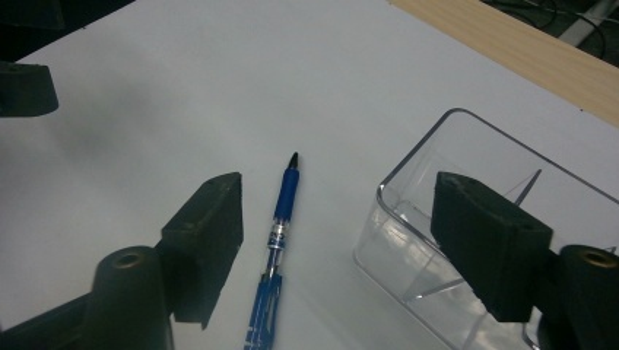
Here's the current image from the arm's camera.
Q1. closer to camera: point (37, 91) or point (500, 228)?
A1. The nearer one is point (500, 228).

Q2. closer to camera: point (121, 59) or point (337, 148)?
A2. The nearer one is point (337, 148).

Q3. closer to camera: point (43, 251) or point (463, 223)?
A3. The nearer one is point (463, 223).

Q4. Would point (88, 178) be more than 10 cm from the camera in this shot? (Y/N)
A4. Y.

